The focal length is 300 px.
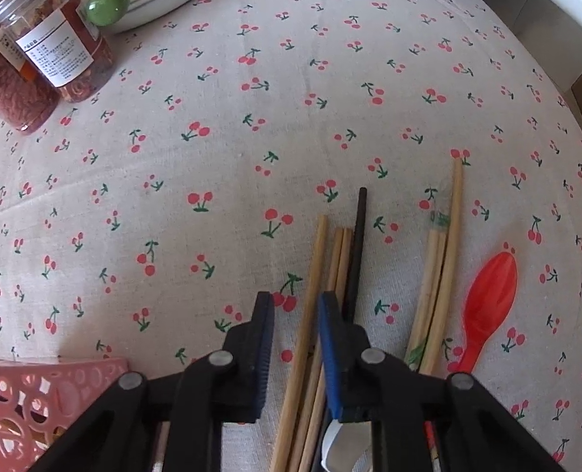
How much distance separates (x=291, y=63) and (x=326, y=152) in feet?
0.24

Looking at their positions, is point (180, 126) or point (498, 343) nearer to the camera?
point (498, 343)

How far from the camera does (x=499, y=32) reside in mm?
176

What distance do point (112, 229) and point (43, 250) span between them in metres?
0.06

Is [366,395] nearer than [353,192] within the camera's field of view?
Yes

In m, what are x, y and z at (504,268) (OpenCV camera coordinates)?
(0.106, 0.017, 0.119)

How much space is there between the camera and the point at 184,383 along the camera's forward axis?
6.8 centimetres

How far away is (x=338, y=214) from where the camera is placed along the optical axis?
14.3cm

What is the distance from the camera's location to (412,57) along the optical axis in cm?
16.8

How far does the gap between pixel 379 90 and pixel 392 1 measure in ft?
0.40

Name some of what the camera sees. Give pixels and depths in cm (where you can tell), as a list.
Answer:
- pink basket (19, 411)
- white spoon (339, 449): 9.8 cm
- single wooden chopstick (305, 324): 12.7 cm
- red spoon (486, 301): 11.9 cm
- black chopstick (356, 256): 13.5 cm
- cherry-print counter (259, 128): 15.7 cm

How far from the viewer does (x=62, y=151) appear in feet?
0.54

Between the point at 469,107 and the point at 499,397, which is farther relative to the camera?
the point at 469,107

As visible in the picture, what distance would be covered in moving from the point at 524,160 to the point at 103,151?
27.6 centimetres

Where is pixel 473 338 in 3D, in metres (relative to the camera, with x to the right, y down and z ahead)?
(0.087, 0.050, 0.117)

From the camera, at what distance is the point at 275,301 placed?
13.4 centimetres

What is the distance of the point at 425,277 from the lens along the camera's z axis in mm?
130

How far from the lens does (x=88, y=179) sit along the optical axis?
0.15 metres
